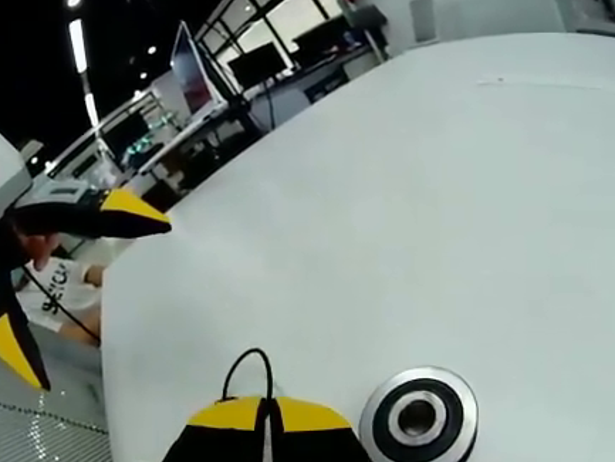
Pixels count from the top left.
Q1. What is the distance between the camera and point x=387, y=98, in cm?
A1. 47.7 centimeters

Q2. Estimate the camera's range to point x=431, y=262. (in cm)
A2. 16.1 centimeters

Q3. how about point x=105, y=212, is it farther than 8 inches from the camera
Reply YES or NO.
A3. NO

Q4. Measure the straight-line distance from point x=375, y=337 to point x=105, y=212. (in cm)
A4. 16.7 centimeters

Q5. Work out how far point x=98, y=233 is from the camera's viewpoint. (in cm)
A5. 16.1 centimeters

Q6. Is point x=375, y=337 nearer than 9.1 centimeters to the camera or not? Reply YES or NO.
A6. NO

